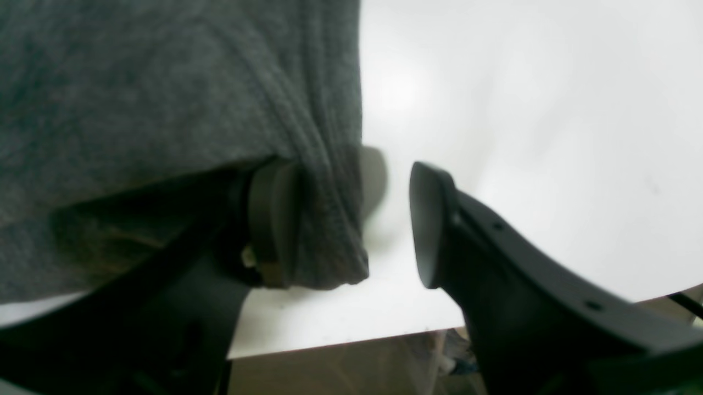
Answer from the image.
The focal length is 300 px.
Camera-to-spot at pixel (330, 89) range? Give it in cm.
10.6
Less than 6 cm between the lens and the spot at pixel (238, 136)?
no
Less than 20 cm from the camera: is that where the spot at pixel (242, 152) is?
yes
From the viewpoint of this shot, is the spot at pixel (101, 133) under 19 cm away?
yes
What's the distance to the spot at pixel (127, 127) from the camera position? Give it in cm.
9.5
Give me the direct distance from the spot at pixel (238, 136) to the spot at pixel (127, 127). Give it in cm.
3.4
